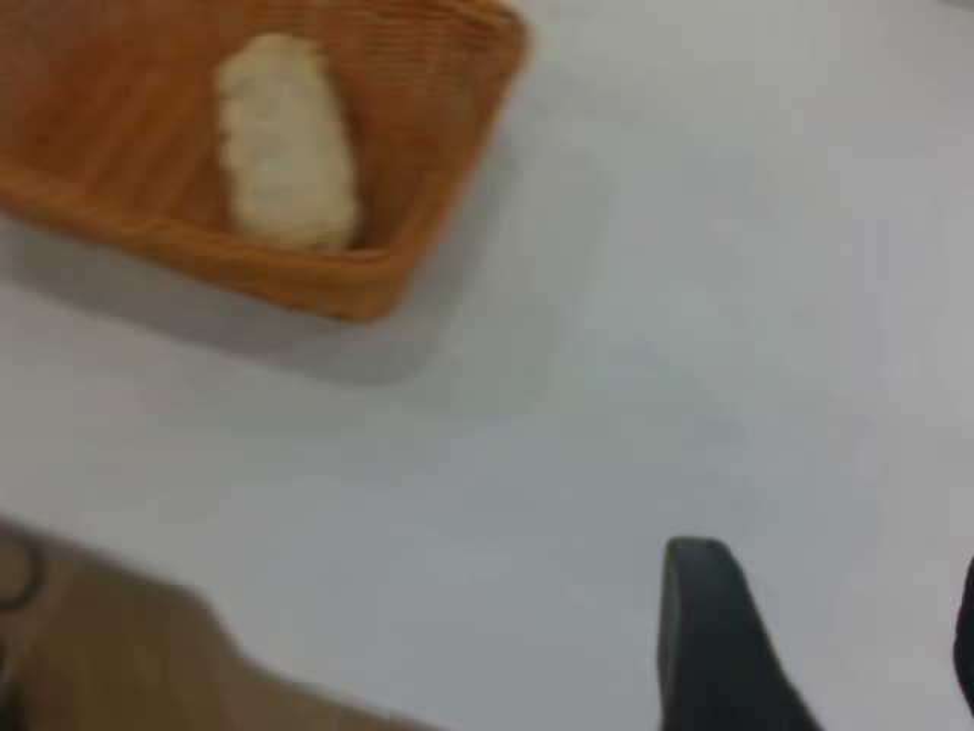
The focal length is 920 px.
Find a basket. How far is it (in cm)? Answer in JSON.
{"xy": [107, 79], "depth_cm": 55.2}
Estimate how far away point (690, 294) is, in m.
0.513
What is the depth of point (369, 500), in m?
0.438
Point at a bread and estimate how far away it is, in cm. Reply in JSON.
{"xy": [285, 151], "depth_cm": 47.3}
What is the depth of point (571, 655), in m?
0.408
